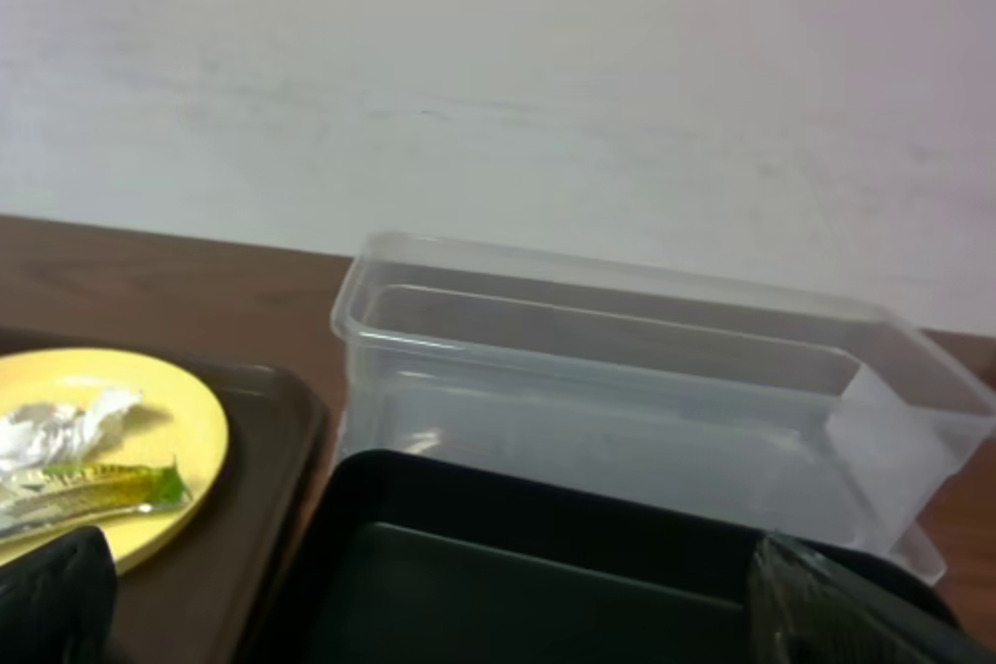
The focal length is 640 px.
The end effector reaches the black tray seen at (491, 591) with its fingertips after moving 3 centimeters to the right, 15 centimeters down and 15 centimeters forward.
